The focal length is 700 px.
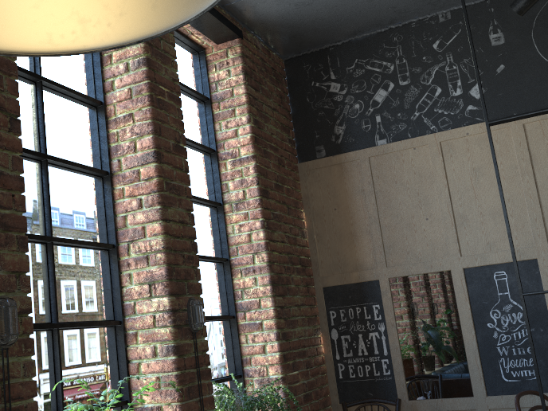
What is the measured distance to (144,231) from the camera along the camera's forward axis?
10.1 ft

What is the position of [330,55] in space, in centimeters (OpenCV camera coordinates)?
(39, -106, 505)

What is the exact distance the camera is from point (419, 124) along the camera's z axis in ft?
15.7

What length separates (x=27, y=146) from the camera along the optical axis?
271cm

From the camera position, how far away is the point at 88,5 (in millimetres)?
1125

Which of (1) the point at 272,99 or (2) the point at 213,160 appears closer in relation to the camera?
(2) the point at 213,160

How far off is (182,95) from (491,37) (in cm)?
201

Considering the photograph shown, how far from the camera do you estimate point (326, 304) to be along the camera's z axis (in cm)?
483

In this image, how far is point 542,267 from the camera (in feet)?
14.4

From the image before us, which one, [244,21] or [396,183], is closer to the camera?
[244,21]

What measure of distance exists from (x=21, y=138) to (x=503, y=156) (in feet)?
9.93

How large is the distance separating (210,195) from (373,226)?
1.16 metres

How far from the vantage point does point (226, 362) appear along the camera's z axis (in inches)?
159

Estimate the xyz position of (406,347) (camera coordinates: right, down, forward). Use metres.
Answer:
(0.83, 0.90, 4.61)

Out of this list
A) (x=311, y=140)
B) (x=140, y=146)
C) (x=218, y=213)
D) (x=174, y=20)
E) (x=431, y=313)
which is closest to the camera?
(x=174, y=20)

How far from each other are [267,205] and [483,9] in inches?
74.7

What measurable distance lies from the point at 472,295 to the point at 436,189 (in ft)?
2.27

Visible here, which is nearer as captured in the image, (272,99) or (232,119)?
(232,119)

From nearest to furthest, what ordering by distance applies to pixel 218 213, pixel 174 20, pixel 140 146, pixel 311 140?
pixel 174 20, pixel 140 146, pixel 218 213, pixel 311 140

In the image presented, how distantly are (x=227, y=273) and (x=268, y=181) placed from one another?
631 millimetres

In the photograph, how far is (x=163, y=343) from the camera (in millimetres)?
2989

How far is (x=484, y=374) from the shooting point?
4.43m

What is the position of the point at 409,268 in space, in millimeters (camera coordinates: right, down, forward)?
(852, 399, 4660)
